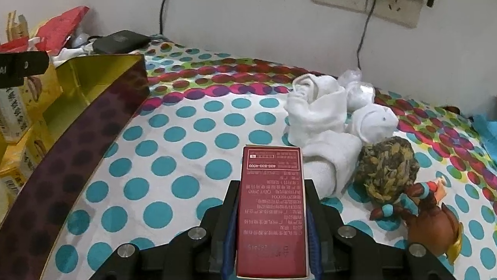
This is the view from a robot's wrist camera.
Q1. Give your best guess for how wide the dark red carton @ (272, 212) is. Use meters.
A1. About 0.028 m, judging by the image.

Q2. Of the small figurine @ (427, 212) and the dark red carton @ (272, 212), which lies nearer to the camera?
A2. Pretty sure it's the dark red carton.

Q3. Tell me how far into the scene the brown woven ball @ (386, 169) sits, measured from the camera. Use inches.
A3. The depth is 6.3 in.

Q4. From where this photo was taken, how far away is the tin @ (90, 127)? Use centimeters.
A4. Maybe 17.0 cm.

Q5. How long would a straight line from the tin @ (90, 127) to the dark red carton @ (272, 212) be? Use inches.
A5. roughly 7.3 in

